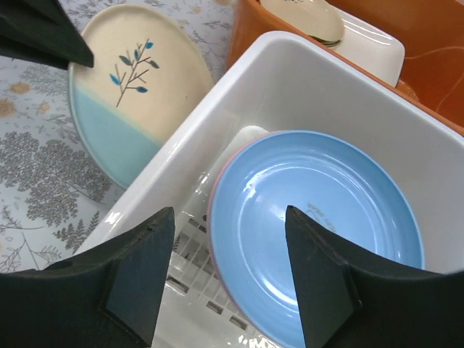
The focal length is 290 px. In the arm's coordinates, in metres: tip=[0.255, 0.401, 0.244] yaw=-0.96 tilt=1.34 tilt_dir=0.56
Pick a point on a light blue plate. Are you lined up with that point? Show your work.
Light blue plate: pixel (309, 170)
Where the gripper would land if lowered vertically: (208, 246)
Gap right in the picture: about 0.103 m
Gap up in the picture: about 0.085 m
Picture right, in the arm's axes = (cos(yaw), sin(yaw)) = (cos(-0.96), sin(-0.96)) = (0.574, -0.819)
Picture up, in the arm's axes = (-sin(yaw), cos(yaw)) = (0.819, 0.574)
Move = gap right * picture right + gap up * picture up = 0.103 * (0.574, -0.819) + 0.085 * (0.819, 0.574) = (0.129, -0.036) m
New position = tip + move = (0.255, 0.401) + (0.129, -0.036) = (0.384, 0.365) m
Distance to move = sqrt(0.129^2 + (-0.036)^2) = 0.134 m
Lined up (within 0.02 m)? 0.134 >= 0.02, so no
